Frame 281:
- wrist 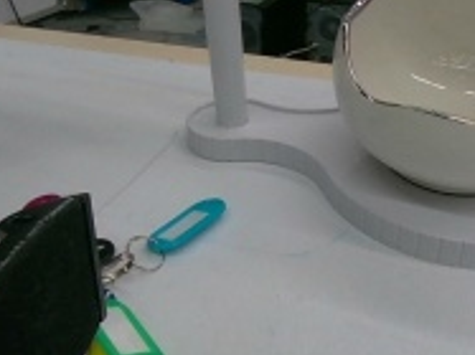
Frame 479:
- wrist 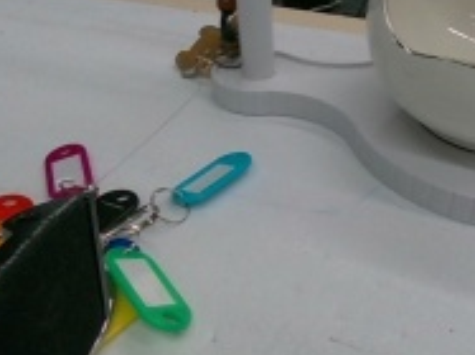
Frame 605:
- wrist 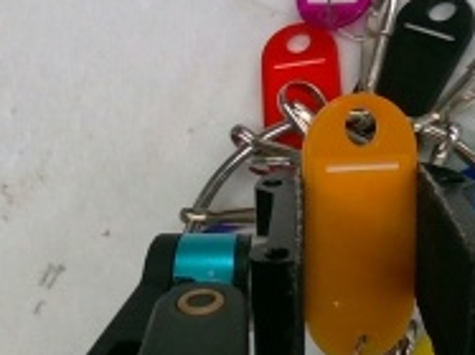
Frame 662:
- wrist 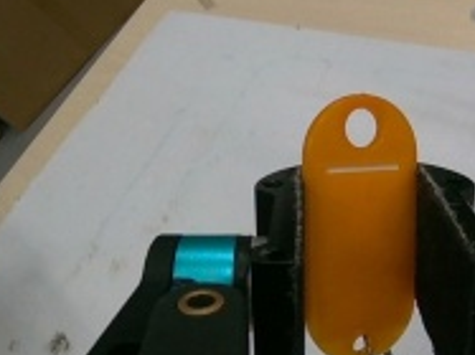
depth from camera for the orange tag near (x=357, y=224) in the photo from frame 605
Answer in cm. Estimated at 9.1 cm.
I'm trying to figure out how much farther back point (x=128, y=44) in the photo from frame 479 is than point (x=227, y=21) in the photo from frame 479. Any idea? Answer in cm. About 8.2 cm.
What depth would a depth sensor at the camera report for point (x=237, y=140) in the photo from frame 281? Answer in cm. The camera is 33.2 cm from point (x=237, y=140) in the photo from frame 281.
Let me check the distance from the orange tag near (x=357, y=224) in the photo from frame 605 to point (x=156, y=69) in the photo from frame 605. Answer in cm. About 10.2 cm apart.
